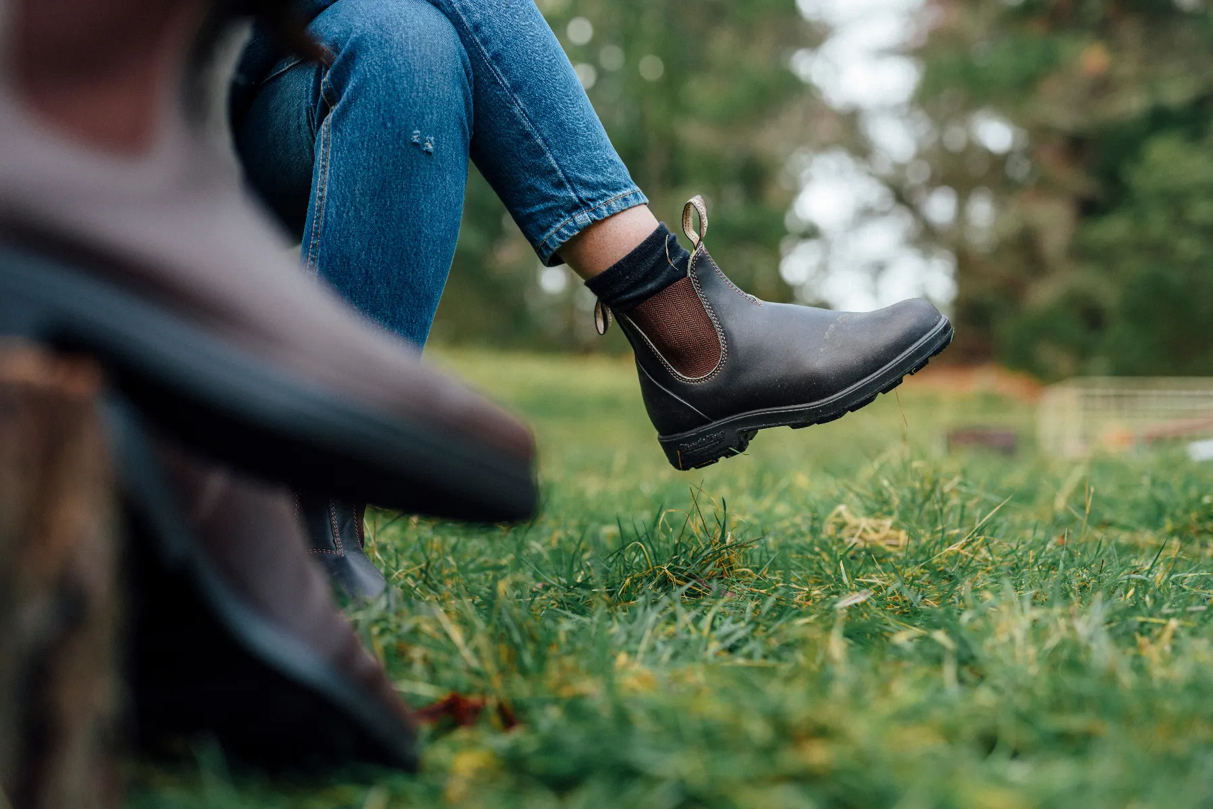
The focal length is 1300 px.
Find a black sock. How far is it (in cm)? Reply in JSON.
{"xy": [642, 271], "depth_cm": 115.1}
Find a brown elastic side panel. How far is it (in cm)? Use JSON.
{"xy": [679, 329], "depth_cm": 118.4}
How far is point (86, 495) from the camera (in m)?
0.697
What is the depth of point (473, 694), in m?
0.867
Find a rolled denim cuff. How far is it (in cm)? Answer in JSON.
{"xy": [584, 223], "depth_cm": 113.3}
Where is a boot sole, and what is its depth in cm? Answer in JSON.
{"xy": [798, 415], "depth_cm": 115.3}
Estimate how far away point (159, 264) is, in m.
0.737
